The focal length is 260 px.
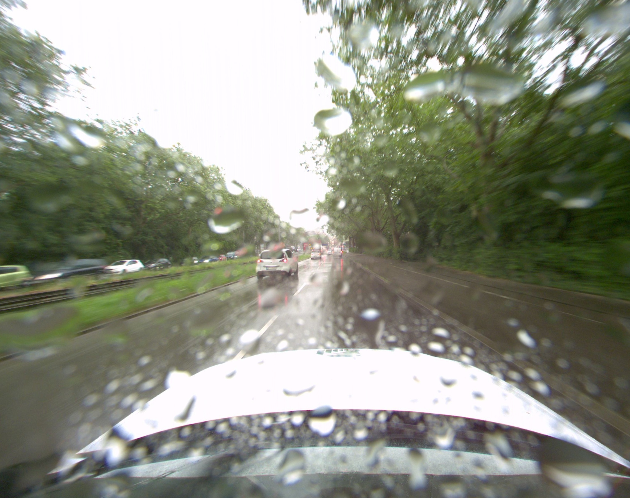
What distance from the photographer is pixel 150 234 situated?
39.1m

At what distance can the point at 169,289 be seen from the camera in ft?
29.5

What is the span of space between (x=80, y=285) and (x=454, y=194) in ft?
69.8

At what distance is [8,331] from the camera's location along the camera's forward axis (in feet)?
15.7

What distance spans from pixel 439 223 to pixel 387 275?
6.13 m

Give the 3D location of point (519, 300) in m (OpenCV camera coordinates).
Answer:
(4.95, 1.23, 6.01)

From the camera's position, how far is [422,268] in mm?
16714

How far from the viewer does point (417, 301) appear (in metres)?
7.09

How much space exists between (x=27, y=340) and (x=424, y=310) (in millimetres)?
7640

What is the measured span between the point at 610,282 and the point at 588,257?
70 cm

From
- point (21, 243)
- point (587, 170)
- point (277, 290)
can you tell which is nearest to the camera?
point (587, 170)

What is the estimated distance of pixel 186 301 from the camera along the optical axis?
29.5 ft

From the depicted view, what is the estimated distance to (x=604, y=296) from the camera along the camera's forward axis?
5.70m

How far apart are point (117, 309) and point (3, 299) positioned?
911 centimetres

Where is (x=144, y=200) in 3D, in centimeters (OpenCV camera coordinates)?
(-2267, -646, 3733)

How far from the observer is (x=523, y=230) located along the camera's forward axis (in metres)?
10.7

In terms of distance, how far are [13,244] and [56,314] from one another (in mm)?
23575

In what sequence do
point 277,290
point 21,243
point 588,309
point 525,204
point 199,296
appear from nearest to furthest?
point 588,309 → point 525,204 → point 199,296 → point 277,290 → point 21,243

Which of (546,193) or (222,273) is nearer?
(546,193)

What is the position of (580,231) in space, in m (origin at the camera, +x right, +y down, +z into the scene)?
(7.54, -0.49, 6.94)

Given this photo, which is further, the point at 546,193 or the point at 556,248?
the point at 556,248

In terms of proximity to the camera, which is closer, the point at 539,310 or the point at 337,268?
the point at 539,310

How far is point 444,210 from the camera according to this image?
16.1 metres
